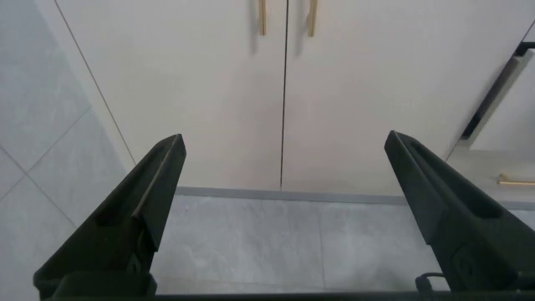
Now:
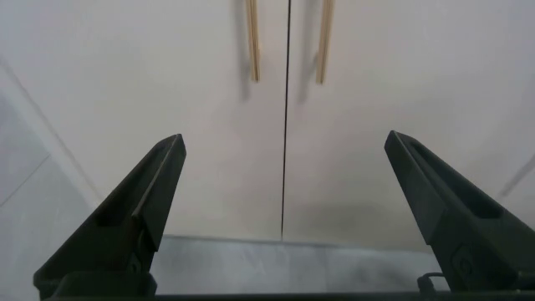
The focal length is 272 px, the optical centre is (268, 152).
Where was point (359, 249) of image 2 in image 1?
[347, 205]
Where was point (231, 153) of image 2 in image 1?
[241, 100]
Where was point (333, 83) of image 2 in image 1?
[320, 38]
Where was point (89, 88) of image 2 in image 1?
[137, 41]
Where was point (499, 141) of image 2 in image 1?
[450, 91]
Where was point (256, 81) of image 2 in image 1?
[263, 35]
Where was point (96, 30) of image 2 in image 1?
out of view
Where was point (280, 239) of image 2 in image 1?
[279, 189]
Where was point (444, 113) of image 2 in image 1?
[405, 65]
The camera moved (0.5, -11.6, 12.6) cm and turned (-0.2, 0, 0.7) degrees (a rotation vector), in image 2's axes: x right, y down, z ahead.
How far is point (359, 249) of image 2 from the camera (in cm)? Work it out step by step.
In image 1: (347, 205)
Lens distortion: small
With the camera's turn undone = (347, 205) rotated by (0.2, 0, -0.7) degrees = (348, 203)
Shift in y = 203 - 249 = -46 px
Pixels from centre = 203 - 152 = 51 px
Depth = (focal length * move down - pixels from centre * move ahead) / shift = (272 * (-11.6) - 51 * 12.6) / (-46) = (-3155.2 - 642.6) / (-46) = -3797.8 / (-46) = 82.6 cm
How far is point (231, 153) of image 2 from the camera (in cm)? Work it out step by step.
In image 1: (241, 100)
Lens distortion: small
With the camera's turn undone = (241, 100) rotated by (0.2, 0, -0.7) degrees = (240, 99)
Shift in y = 99 - 153 = -54 px
Pixels from centre = 99 - 152 = -53 px
Depth = (focal length * move down - pixels from centre * move ahead) / shift = (272 * (-11.6) - (-53) * 12.6) / (-54) = (-3155.2 - (-667.8)) / (-54) = -2487.4 / (-54) = 46.1 cm
